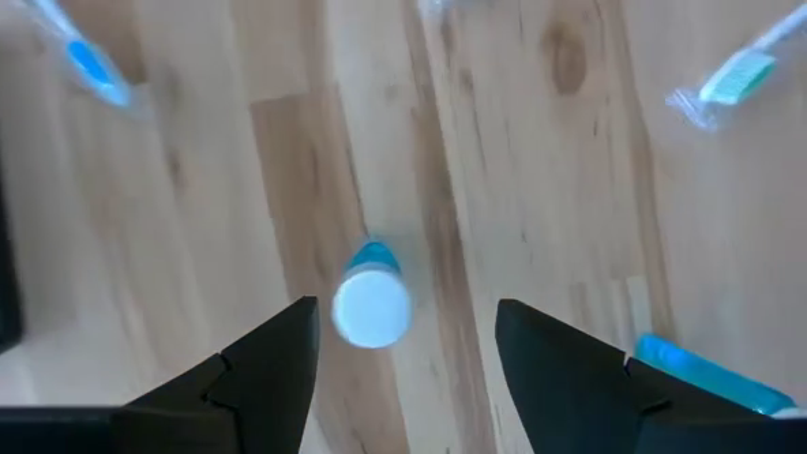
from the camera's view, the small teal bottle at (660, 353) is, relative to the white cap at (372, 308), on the right.
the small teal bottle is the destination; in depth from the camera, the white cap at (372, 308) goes farther
